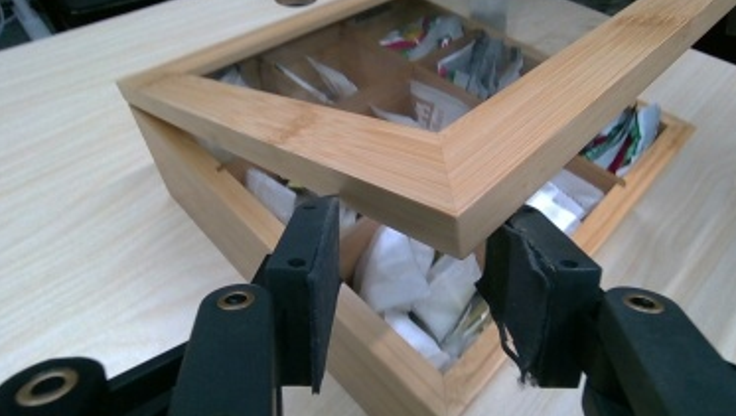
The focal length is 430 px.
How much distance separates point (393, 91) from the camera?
262mm

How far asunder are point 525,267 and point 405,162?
0.108ft

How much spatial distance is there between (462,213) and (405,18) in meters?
0.296

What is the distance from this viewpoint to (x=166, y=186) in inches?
11.16

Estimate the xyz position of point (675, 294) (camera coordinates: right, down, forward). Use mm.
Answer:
(186, 53, 252)

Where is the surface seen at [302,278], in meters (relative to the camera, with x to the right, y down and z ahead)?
(-0.011, 0.012, 0.073)

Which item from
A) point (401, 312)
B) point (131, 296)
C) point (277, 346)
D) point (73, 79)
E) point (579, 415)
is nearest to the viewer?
point (277, 346)

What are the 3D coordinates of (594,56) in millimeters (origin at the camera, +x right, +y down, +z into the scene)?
(68, -46, 127)

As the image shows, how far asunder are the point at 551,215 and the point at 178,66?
0.222 m

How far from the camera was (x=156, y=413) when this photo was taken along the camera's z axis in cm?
6.2

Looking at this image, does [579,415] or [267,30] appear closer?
[579,415]

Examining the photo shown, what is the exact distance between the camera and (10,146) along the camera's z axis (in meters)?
0.320

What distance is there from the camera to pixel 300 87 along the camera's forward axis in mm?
253

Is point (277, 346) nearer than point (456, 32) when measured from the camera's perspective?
Yes

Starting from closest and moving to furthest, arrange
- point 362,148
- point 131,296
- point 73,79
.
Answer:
point 362,148 → point 131,296 → point 73,79

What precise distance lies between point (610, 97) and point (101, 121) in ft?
1.187

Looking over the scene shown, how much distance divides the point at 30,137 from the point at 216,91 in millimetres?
235

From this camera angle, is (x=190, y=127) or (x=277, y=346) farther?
(x=190, y=127)

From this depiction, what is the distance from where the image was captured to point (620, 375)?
0.196 ft

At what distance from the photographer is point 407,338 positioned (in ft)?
0.557

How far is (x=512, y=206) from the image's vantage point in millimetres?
89

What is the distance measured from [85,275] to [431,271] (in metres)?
0.204

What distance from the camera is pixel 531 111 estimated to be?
10.0 cm
